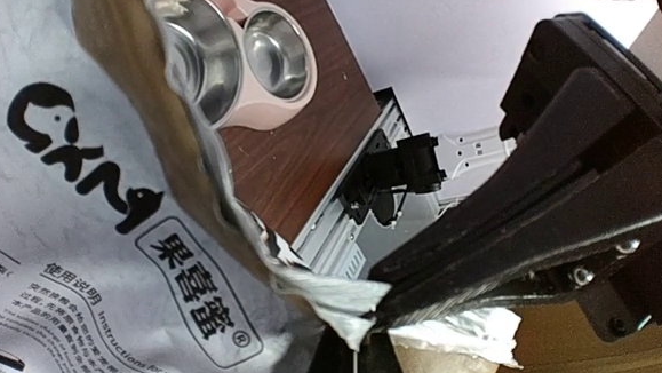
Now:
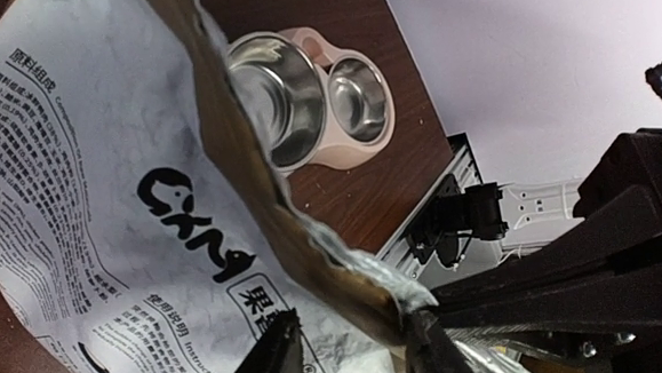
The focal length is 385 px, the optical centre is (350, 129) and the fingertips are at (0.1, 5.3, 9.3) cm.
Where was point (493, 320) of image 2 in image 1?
[470, 281]
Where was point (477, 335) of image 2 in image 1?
[452, 307]
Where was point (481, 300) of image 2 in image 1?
[446, 259]
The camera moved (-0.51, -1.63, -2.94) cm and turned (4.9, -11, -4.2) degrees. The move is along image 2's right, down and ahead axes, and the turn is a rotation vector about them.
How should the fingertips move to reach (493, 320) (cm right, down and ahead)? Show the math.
Same point in image 1: (470, 281)
Lens distortion: too large to triangulate
Depth ≈ 9.2 cm
Right of the camera ≈ 3.9 cm
Down from the camera ≈ 5.3 cm
From the fingertips = (right, down, depth) - fingertips = (3.9, 5.3, 9.2) - (0.1, 5.3, 9.3) = (3.8, 0.0, -0.1) cm
Would the fingertips close on that exact spot? maybe
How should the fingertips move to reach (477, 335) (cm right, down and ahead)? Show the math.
Same point in image 1: (452, 307)
Lens distortion: too large to triangulate
Depth ≈ 10.3 cm
Right of the camera ≈ 3.9 cm
Down from the camera ≈ 6.4 cm
From the fingertips = (right, down, depth) - fingertips = (3.9, 6.4, 10.3) - (0.1, 5.3, 9.3) = (3.8, 1.1, 1.0) cm
Would the fingertips close on that exact spot? maybe
